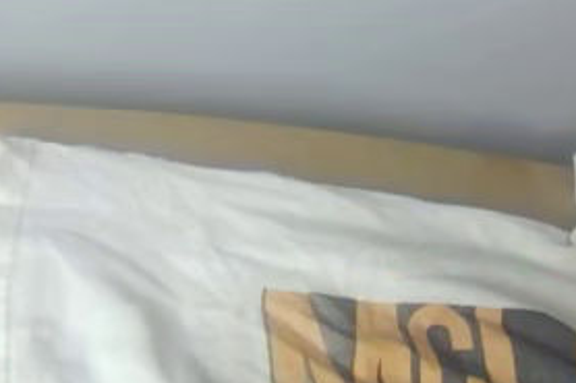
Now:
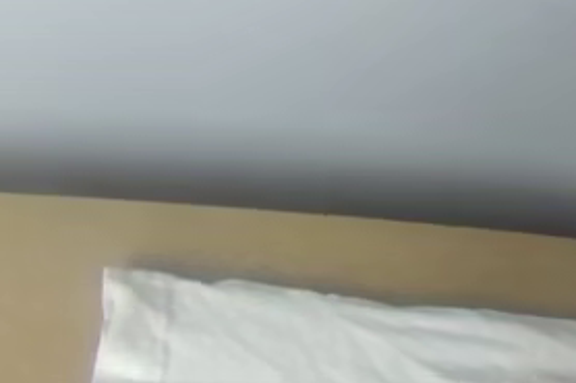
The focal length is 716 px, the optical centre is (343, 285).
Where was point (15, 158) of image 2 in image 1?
out of view
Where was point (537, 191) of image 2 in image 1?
[362, 113]
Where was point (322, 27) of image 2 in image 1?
out of view
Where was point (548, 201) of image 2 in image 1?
[372, 123]
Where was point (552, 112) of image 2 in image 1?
[369, 41]
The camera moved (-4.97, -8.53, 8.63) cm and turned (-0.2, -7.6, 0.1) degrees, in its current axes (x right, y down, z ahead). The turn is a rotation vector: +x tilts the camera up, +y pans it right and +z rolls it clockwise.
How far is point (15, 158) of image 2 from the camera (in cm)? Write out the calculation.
Same point in image 1: out of view, so can't triangulate
Depth ≈ 46.0 cm
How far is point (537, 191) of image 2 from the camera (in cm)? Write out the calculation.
Same point in image 1: (362, 113)
Lens distortion: too large to triangulate
Depth ≈ 53.7 cm
